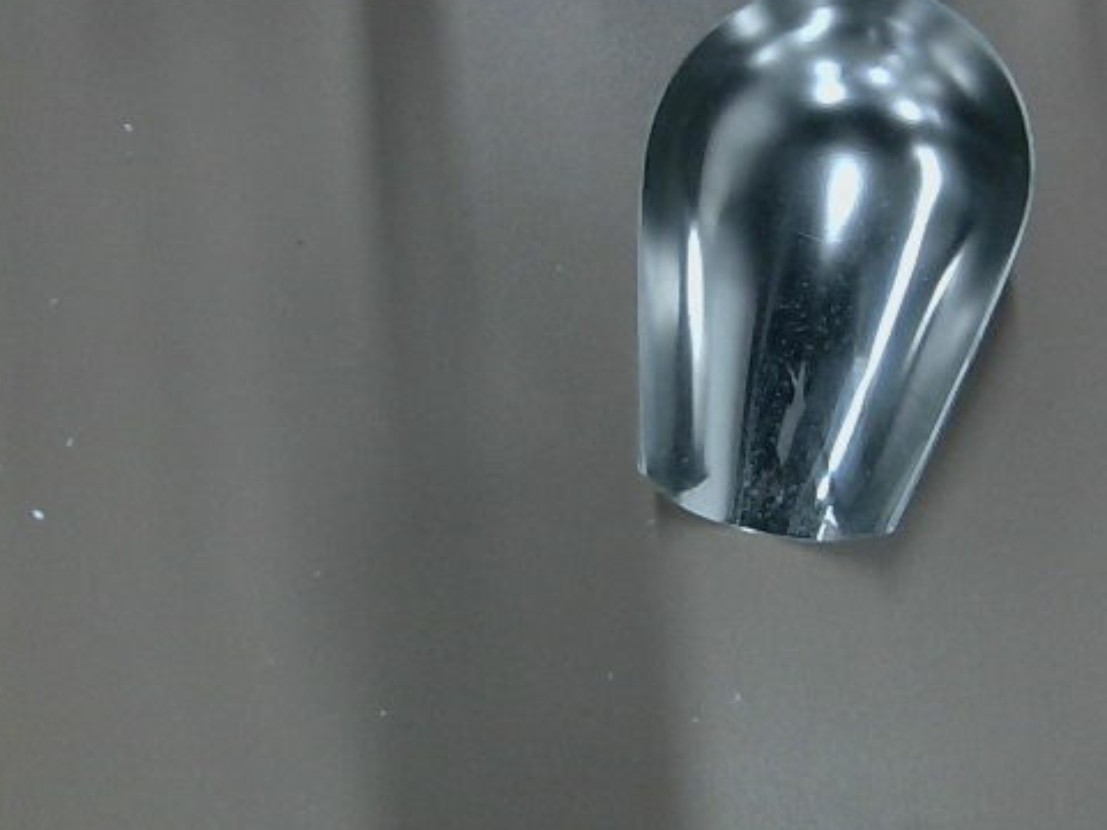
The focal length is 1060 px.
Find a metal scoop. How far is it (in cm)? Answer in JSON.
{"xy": [834, 272], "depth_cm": 28.0}
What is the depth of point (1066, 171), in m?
0.300
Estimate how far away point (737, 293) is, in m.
0.283
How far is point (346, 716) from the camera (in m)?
0.307
